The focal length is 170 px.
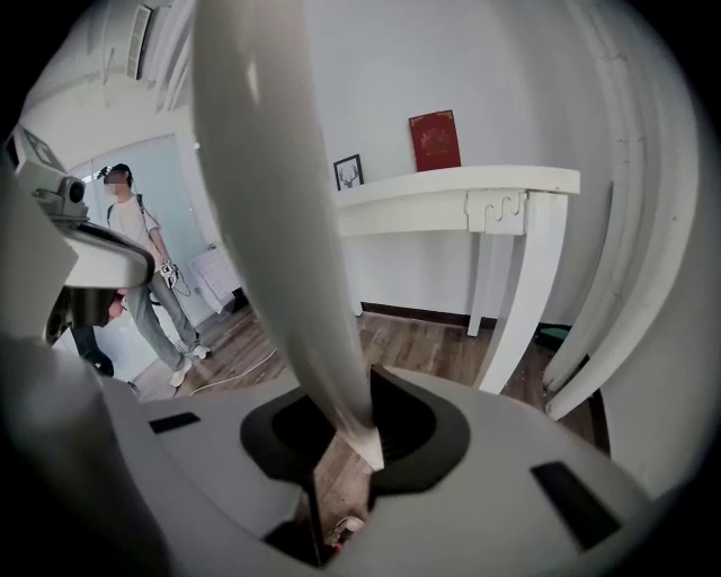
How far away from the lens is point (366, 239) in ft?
2.994

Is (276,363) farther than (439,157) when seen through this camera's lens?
Yes

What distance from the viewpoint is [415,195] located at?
19.7cm

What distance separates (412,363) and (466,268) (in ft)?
1.708

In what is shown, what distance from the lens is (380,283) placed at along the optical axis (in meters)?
1.017

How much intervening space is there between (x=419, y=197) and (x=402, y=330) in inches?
34.55

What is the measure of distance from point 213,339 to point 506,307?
1.952 metres

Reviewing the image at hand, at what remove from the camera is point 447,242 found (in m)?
0.712

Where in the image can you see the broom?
(282, 225)

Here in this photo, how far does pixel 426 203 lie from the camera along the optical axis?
0.645ft

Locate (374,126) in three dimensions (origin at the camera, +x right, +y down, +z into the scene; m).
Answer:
(0.051, -0.687, 0.583)

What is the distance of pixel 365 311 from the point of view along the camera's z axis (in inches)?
47.05

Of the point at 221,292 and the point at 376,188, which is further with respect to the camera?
the point at 221,292

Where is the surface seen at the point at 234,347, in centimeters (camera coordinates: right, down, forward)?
(-100.5, 49.4, 111.2)

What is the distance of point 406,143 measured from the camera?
573mm

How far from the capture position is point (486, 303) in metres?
0.737

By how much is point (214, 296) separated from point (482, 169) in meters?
1.955

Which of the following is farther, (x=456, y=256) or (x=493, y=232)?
(x=456, y=256)
